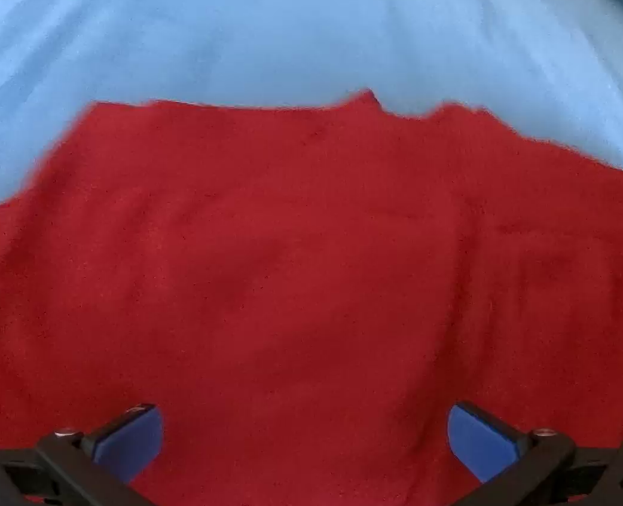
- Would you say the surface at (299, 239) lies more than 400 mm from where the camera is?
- no
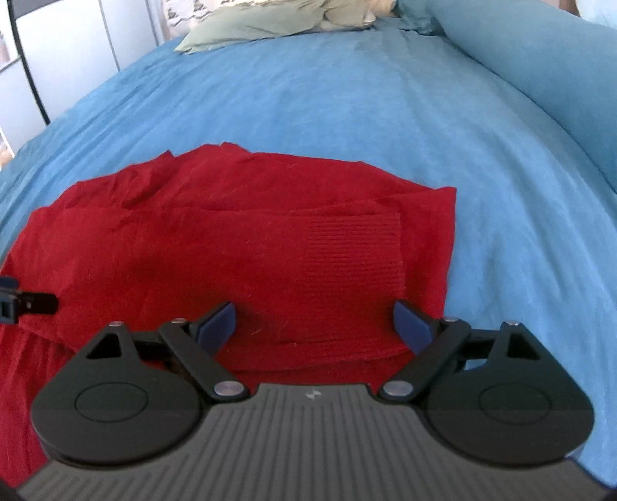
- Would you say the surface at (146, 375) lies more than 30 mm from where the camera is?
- yes
